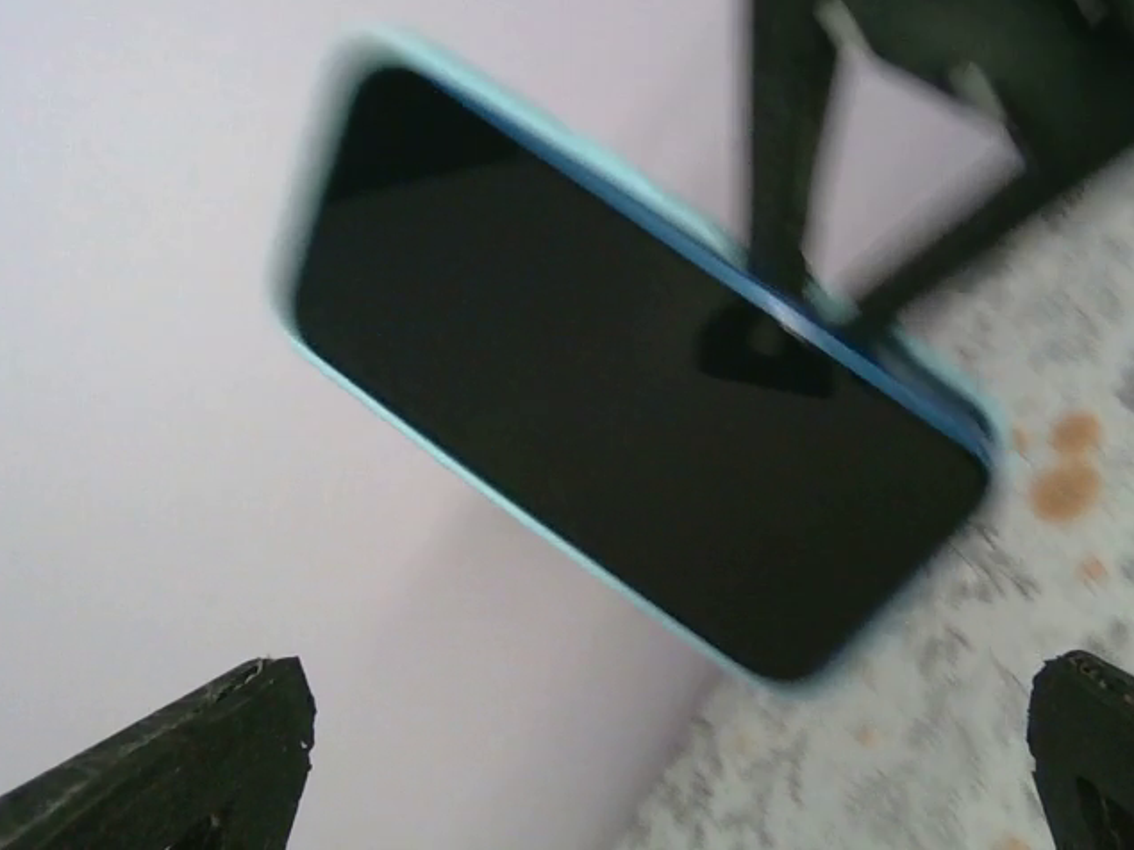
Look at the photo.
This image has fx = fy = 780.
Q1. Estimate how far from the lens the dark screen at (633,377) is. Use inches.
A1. approx. 6 in

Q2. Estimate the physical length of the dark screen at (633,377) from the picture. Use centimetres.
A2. approx. 14 cm

